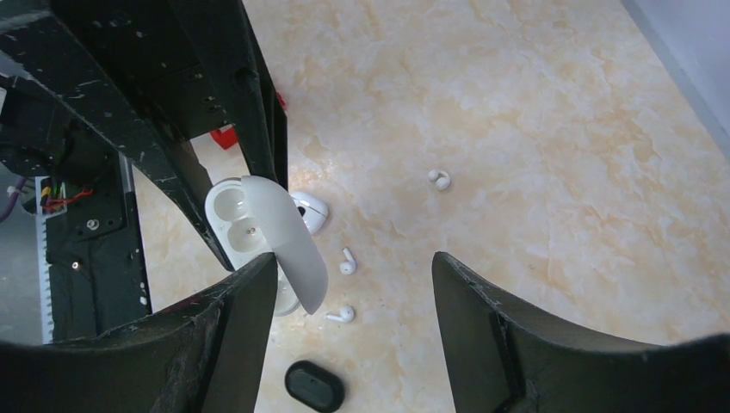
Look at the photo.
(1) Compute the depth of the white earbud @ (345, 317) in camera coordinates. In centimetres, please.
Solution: 41.2 cm
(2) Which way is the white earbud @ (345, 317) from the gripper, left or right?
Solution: left
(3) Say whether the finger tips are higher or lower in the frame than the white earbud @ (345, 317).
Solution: higher
